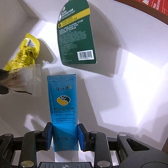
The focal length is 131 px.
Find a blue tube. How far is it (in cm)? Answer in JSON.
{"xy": [64, 107], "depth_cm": 14.8}
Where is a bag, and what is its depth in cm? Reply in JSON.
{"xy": [23, 79], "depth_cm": 18.6}
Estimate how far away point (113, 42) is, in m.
0.219
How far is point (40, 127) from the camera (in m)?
0.221
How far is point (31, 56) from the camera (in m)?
0.232
